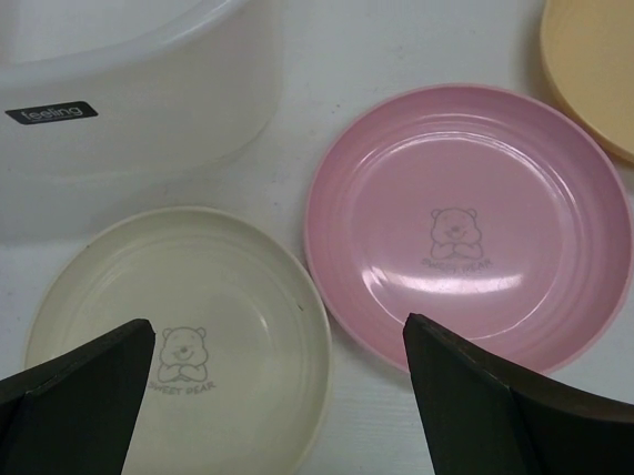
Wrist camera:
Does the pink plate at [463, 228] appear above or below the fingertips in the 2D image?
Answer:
Above.
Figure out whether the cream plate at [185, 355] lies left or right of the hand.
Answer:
Left.
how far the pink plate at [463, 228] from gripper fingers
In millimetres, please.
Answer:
195 mm.
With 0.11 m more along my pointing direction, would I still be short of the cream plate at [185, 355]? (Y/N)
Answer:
N.
